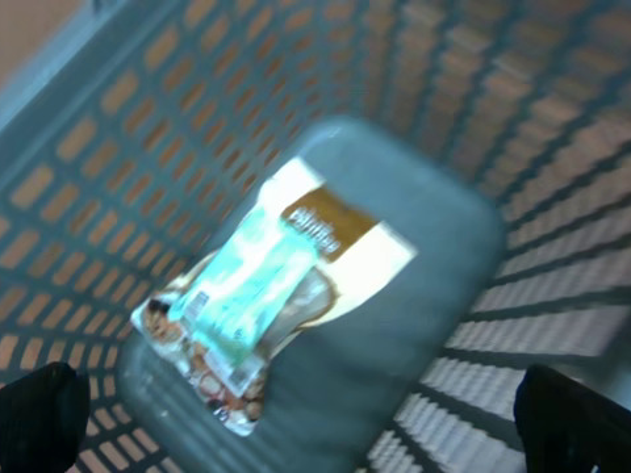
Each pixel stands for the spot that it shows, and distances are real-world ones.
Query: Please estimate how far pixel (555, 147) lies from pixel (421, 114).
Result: 11.1 cm
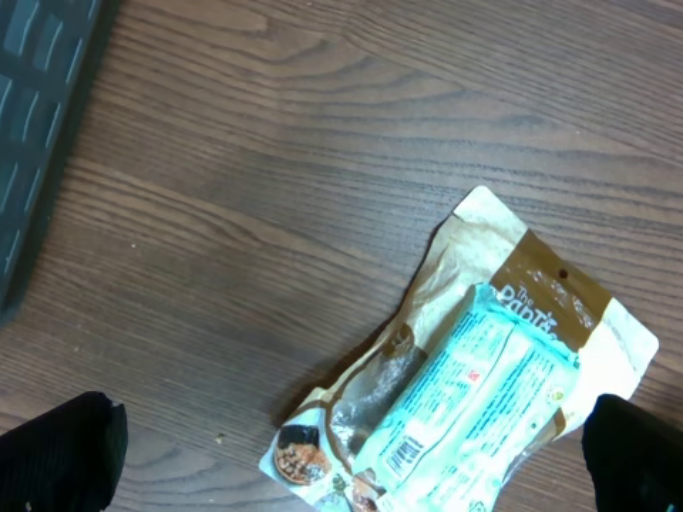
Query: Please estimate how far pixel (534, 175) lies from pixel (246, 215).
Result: 18.8 cm
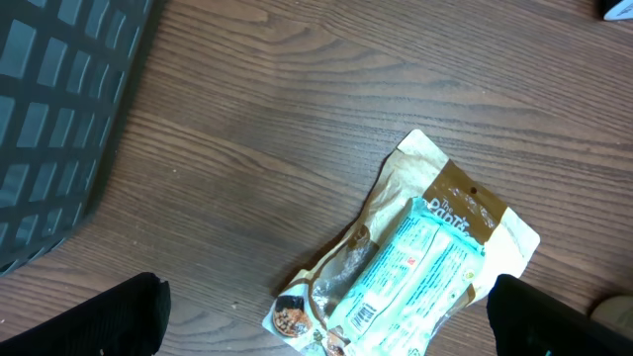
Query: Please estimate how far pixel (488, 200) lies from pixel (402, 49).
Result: 15.8 cm
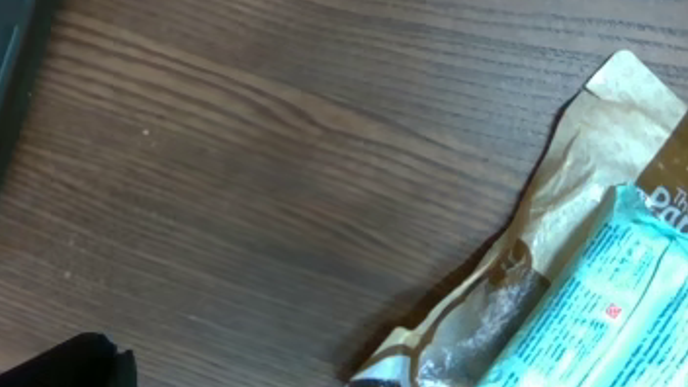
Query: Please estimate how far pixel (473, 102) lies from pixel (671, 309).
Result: 12.3 cm
